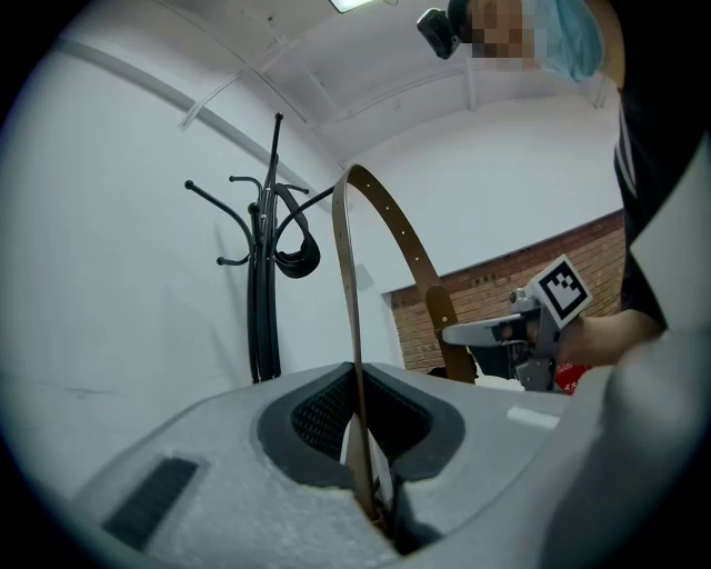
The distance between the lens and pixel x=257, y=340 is 28.0 cm.
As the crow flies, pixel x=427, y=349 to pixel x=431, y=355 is 5.6 cm.
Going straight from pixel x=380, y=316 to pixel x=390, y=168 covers 153.8 cm.
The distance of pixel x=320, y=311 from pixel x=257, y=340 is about 61.5 cm.
